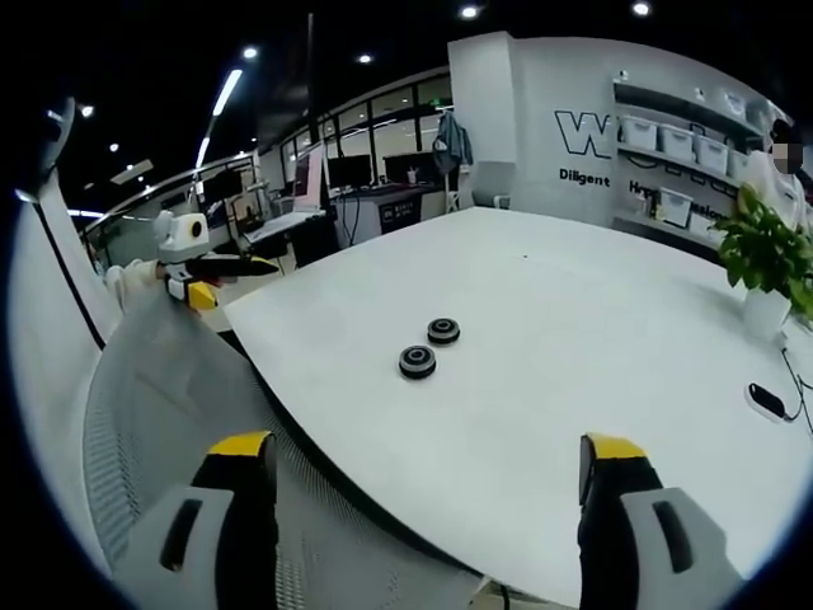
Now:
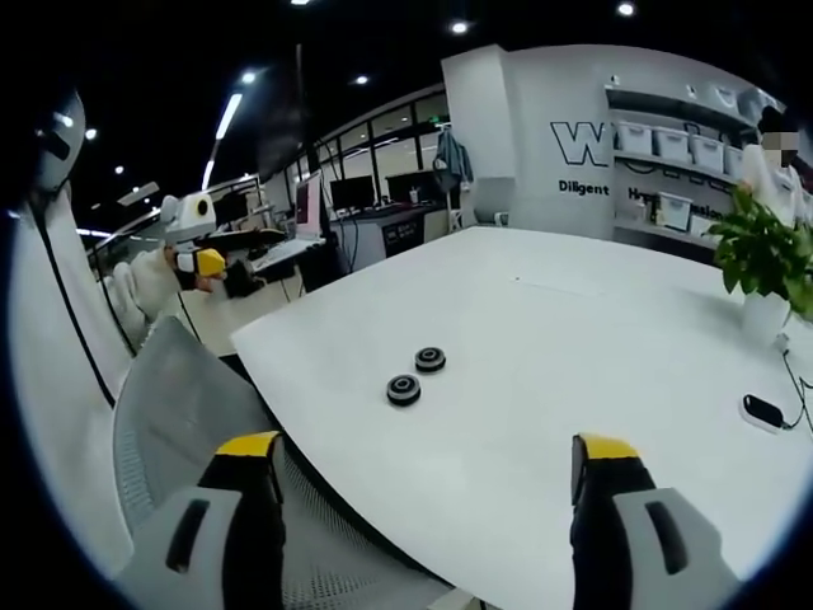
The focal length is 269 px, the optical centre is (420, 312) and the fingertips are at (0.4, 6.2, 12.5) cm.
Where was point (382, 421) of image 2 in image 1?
[393, 396]
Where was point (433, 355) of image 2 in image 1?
[447, 326]
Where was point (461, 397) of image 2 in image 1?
[475, 372]
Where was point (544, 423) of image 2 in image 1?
[556, 404]
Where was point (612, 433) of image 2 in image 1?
[620, 432]
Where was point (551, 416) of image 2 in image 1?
[563, 396]
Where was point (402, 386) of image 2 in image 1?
[416, 358]
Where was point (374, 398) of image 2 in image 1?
[384, 370]
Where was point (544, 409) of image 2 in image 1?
[559, 388]
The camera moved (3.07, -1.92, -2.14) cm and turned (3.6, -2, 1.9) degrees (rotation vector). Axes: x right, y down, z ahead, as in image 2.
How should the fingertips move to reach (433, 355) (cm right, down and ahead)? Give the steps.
Match in image 1: (447, 326)
Lens distortion: small
With the camera's turn undone = (447, 326) rotated by (-3.6, 2, -1.9) degrees = (457, 342)
Parallax in x = 457 − 433 = 24 px
Pixels from centre = 457 − 420 = 37 px
Depth = (focal length × move right − pixels from centre × move ahead) / parallax = (269 × 3.07 − 37 × (-2.14)) / 24 = (825.83 − (-79.18)) / 24 = 905.01 / 24 = 37.7 cm
Right of the camera = (x − centre x) × depth / focal length = (433 − 420) × 37.7 / 269 = 1.8 cm
Down from the camera = (y − centre y) × depth / focal length = (355 − 312) × 37.7 / 269 = 6.0 cm
From the fingertips = (right, down, depth) − fingertips = (1.8, 6.0, 37.7) − (0.4, 6.2, 12.5) = (1.4, -0.2, 25.2) cm
Would the fingertips close on that exact spot? no
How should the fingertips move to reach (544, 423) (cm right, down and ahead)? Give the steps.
Match in image 1: (556, 404)
Lens distortion: too large to triangulate
Depth by eye ≈ 26.1 cm
Right of the camera ≈ 13.9 cm
Down from the camera ≈ 12.6 cm
From the fingertips = (right, down, depth) − fingertips = (13.9, 12.6, 26.1) − (0.4, 6.2, 12.5) = (13.5, 6.4, 13.6) cm
Would the fingertips close on that exact spot? no
